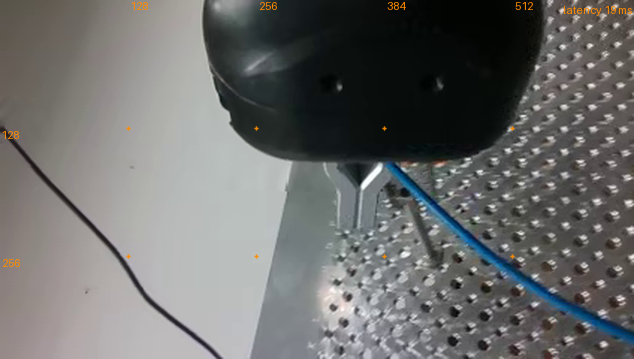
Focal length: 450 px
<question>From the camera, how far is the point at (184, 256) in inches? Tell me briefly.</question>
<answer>16.7 inches.</answer>
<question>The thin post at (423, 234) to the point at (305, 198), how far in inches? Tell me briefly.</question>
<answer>I'd say 4.3 inches.</answer>
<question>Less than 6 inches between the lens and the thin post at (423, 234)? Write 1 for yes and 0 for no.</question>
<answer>0</answer>
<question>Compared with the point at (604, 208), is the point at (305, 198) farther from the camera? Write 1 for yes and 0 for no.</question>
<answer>1</answer>
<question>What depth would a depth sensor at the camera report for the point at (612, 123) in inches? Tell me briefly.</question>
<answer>It's roughly 13.6 inches from the lens.</answer>
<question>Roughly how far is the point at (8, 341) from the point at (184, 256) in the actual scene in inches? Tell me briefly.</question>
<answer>8.1 inches or so.</answer>
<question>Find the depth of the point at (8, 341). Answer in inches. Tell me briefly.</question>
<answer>About 17.7 inches.</answer>
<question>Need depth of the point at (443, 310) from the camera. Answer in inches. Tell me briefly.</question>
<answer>Approximately 13.0 inches.</answer>
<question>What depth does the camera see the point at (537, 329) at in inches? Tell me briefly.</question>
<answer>12.0 inches.</answer>
